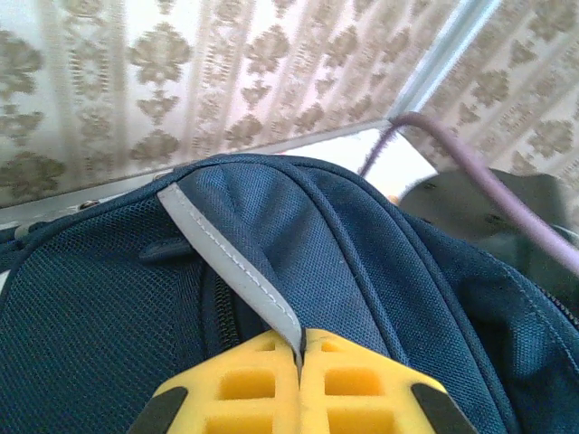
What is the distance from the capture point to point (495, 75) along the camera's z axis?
2.141ft

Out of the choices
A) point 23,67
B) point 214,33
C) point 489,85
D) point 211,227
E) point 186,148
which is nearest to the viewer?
point 211,227

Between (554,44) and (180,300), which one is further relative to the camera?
(554,44)

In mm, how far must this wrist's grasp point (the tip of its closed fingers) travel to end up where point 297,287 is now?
17

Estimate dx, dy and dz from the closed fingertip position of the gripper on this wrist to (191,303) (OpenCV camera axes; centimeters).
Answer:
(-3.3, -0.8, 1.3)

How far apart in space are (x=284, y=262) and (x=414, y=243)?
48 mm

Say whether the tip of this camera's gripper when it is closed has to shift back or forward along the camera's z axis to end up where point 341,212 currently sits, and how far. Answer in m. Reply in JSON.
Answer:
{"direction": "forward", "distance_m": 0.035}

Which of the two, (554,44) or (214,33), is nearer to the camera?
(214,33)

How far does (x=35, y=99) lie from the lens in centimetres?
32.8

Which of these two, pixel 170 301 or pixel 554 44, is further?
pixel 554 44

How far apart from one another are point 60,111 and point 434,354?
1.304ft

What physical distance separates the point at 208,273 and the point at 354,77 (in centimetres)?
58.1

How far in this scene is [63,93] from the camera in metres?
0.34

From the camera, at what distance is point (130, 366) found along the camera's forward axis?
10.0 cm

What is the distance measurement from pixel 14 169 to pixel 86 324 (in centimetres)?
36.2

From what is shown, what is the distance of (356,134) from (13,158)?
0.55m

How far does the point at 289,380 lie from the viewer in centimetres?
6.5

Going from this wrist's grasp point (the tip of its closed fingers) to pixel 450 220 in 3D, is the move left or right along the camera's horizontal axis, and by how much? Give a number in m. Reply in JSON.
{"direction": "right", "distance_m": 0.066}

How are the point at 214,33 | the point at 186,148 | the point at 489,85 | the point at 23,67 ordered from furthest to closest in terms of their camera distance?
the point at 489,85
the point at 186,148
the point at 214,33
the point at 23,67

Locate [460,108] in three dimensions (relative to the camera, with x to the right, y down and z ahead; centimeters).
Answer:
(34.6, -22.4, 72.0)

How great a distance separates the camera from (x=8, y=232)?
36.3cm

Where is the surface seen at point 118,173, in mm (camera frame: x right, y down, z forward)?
(-228, -58, 460)

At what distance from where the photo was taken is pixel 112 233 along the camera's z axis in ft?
0.37

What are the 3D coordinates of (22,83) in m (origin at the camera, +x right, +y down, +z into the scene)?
(-0.241, -0.119, 0.311)

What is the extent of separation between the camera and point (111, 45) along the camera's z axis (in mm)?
330

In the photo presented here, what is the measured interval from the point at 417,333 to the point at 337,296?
0.03 metres

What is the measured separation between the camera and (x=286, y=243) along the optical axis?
0.11 metres
